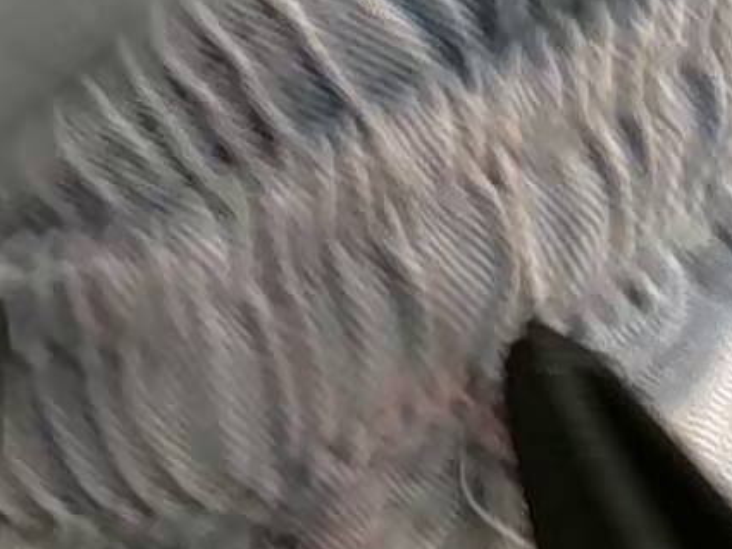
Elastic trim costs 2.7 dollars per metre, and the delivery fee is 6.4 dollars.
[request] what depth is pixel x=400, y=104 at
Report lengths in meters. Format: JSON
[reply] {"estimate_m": 0.125}
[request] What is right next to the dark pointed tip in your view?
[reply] Gathered, wrinkled fabric is right next to the dark pointed tip.
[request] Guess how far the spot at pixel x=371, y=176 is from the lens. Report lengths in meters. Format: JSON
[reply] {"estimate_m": 0.123}
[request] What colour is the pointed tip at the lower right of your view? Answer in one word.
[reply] Black
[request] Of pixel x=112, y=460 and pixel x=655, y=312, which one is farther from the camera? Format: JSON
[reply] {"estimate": "pixel x=655, y=312"}
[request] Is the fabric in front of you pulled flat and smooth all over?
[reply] No, much of the fabric is bunched into gathers.
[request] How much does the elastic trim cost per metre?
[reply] The elastic trim costs 2.7 dollars per metre.
